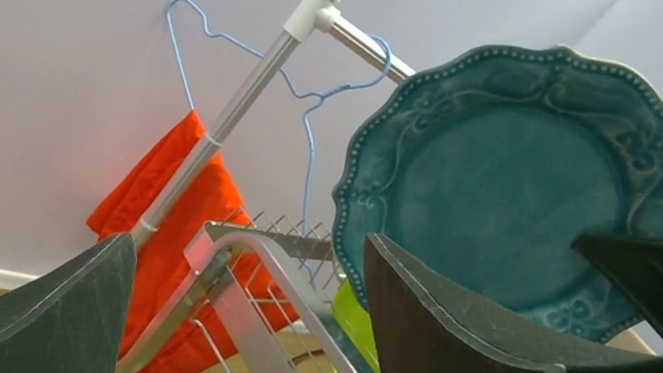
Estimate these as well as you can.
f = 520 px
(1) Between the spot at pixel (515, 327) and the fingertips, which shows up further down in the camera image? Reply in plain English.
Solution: The spot at pixel (515, 327) is further down in the camera image.
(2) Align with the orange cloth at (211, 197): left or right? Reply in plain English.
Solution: That's left.
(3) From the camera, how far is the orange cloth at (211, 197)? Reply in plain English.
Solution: The camera is 58.4 centimeters from the orange cloth at (211, 197).
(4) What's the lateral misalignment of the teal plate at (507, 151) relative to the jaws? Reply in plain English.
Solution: Close to 14.8 centimeters right.
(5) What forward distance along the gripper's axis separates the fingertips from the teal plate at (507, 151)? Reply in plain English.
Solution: Roughly 13.0 centimeters.
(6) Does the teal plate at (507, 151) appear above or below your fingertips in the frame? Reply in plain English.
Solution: In the frame, the teal plate at (507, 151) is above the fingertips.
